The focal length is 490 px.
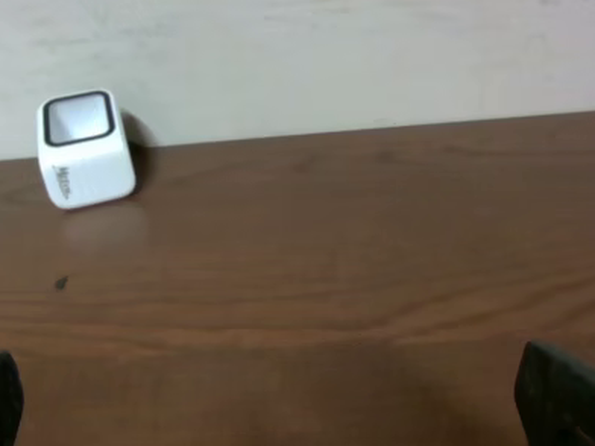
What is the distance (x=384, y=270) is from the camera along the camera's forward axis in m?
0.375

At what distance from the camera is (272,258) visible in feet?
1.302

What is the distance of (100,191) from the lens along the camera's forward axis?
18.97 inches

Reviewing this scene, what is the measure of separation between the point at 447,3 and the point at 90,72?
406 millimetres

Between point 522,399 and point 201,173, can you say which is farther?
point 201,173

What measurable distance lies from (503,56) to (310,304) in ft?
1.283

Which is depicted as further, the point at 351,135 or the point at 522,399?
the point at 351,135

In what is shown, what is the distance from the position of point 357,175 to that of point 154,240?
0.211m

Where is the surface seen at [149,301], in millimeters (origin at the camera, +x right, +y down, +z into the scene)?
(-111, 59, 363)

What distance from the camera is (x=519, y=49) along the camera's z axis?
0.558 m

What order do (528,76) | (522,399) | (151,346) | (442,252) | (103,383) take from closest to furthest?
(522,399) < (103,383) < (151,346) < (442,252) < (528,76)

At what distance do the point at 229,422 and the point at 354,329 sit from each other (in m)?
0.100

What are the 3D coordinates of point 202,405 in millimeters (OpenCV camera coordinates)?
(-55, 106, 283)

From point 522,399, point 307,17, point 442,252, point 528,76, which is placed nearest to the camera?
point 522,399

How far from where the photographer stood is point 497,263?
374mm

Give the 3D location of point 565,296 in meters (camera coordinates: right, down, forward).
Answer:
(0.177, 0.049, 0.341)

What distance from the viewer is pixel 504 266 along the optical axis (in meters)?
0.372

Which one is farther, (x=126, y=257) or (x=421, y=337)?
(x=126, y=257)

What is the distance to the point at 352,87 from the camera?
576 mm

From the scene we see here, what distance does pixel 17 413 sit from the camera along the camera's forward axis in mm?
92

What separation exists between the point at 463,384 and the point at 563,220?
199 millimetres

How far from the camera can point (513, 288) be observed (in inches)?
13.77

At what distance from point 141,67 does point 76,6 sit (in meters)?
0.093
